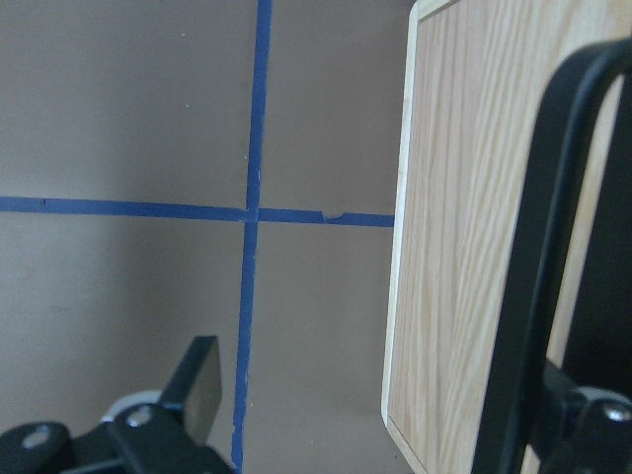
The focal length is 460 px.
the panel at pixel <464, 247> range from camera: 27 centimeters
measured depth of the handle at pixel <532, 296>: 11 centimeters
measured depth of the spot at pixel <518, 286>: 11 centimeters
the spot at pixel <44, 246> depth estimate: 31 centimeters
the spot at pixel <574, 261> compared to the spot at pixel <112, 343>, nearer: the spot at pixel <574, 261>
